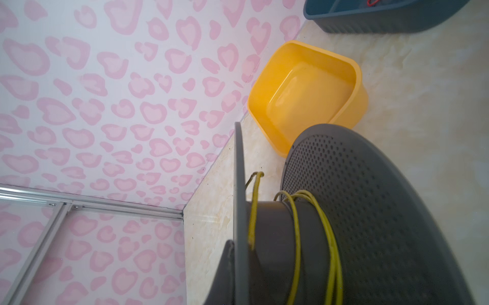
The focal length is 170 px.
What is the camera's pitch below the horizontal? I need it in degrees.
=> 34
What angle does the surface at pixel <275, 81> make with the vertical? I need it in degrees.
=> 15
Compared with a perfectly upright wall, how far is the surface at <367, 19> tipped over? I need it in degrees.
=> 11
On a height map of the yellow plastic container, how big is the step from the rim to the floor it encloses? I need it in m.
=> 0.063
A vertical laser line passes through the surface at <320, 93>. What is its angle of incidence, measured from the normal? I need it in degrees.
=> 3
